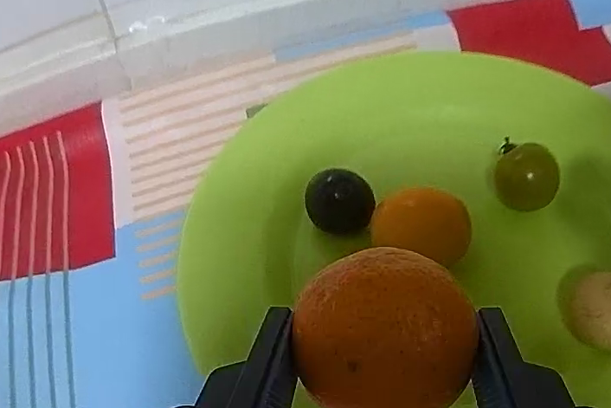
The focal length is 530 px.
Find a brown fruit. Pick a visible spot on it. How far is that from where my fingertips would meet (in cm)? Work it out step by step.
Where the fingertips would meet: pixel (382, 324), depth ≈ 13.1 cm
Brown fruit: pixel (382, 323), depth ≈ 9.4 cm
Ahead = object depth − fingertip depth = 9.4 − 13.1 = -3.7 cm
Right of the fingertips ≈ 0.0 cm
Down from the fingertips ≈ -1.0 cm
Straight-line distance = √(ahead² + right² + down²) = √((-3.7)² + 0.0² + (-1.0)²) = 3.8 cm
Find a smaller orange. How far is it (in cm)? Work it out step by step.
Position in the image: (425, 221)
Edges: (375, 207), (470, 236)
Size in pixels = √((470 − 375)² + (236 − 207)²) = 99 px
Physical size ≈ 3.7 cm
Distance = focal length × physical size ÷ size in pixels = 530 × 3.7 ÷ 99 = 19.8 cm
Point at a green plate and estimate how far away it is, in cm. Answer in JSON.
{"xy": [406, 119], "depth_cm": 25.2}
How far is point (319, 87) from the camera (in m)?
0.255
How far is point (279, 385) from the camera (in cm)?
9.1
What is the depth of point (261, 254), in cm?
20.3
